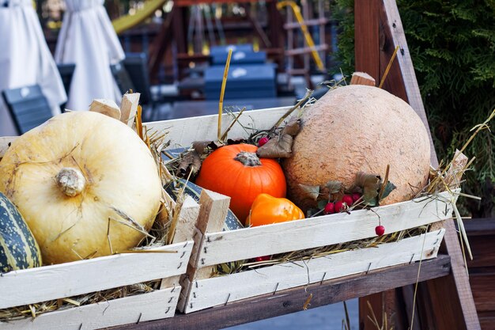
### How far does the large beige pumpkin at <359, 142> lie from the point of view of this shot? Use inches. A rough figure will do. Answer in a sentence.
The distance from the camera to the large beige pumpkin at <359, 142> is 74 in.

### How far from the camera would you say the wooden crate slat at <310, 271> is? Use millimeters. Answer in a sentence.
In camera coordinates, the wooden crate slat at <310, 271> has a depth of 1773 mm.

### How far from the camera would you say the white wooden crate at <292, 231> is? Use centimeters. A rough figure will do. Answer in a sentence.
Looking through the camera, the white wooden crate at <292, 231> is about 172 cm away.

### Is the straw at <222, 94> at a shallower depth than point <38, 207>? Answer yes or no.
No.

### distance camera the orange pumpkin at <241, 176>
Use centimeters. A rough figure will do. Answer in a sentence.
The distance from the camera to the orange pumpkin at <241, 176> is 190 cm.

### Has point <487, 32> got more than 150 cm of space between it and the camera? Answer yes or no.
Yes.

